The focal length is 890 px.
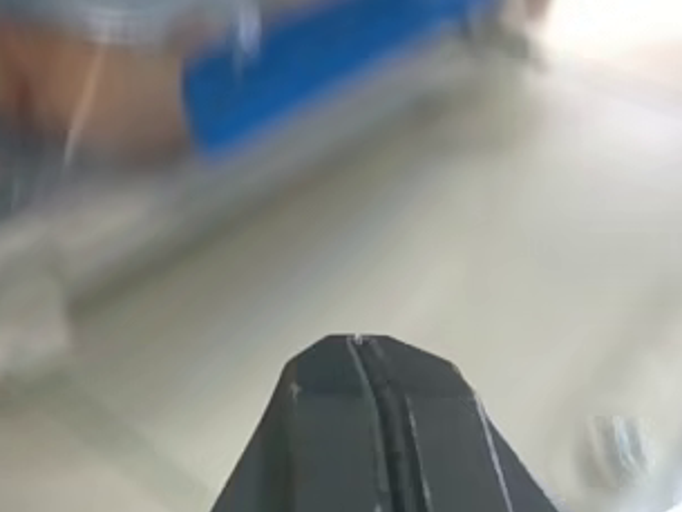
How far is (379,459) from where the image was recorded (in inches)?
2.66

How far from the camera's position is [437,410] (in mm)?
74

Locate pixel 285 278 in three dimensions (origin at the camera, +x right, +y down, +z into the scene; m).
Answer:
(-0.015, 0.006, 0.231)

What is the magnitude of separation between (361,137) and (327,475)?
230 millimetres

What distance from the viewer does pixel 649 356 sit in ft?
0.733

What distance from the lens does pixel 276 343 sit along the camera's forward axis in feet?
0.690

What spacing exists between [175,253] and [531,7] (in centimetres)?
19.9

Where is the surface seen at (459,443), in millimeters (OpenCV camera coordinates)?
(9, 15, 71)

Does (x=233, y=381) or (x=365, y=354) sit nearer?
(x=365, y=354)

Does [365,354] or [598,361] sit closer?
[365,354]

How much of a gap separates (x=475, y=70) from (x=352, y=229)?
0.383 ft

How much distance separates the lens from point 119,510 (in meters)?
0.165

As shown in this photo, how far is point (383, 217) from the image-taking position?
0.851 ft

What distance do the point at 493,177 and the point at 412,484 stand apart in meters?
0.230

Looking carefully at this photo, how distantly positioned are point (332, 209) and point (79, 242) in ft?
0.283

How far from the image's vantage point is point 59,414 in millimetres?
181

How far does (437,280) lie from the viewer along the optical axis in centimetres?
24.1

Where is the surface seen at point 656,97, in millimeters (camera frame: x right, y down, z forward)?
(120, -60, 346)

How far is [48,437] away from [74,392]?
0.045 ft

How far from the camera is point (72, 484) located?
16.8 centimetres
